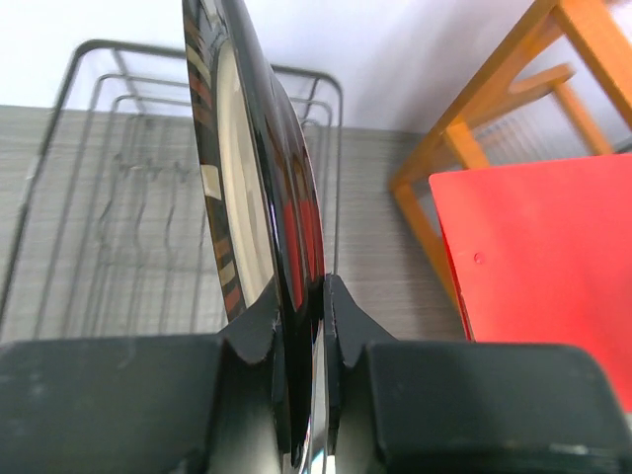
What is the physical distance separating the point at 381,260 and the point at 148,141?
0.31 meters

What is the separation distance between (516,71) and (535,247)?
135 millimetres

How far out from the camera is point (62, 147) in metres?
0.44

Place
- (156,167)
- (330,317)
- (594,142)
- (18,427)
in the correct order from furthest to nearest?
(156,167) → (594,142) → (330,317) → (18,427)

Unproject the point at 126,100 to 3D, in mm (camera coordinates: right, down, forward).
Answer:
(-215, -154, 433)

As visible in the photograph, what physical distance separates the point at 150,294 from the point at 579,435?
1.418ft

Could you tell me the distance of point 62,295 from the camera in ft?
1.30

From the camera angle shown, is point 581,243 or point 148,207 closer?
point 581,243

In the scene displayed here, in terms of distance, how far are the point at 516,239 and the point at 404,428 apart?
0.31 metres

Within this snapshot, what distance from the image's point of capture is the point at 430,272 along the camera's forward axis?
1.523 feet

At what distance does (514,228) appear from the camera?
308 millimetres

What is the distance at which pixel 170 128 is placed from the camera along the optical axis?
46.2cm

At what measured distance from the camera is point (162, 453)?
0.097ft

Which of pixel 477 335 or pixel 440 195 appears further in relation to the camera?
pixel 440 195

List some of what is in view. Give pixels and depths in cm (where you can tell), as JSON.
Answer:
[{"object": "red board", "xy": [543, 267], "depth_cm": 30.2}, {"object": "dark-rimmed plate", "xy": [252, 178]}]

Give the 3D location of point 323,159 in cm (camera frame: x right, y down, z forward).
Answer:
(0.7, -9.6, 48.2)

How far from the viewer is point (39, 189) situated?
421 mm

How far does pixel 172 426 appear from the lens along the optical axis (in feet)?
0.10
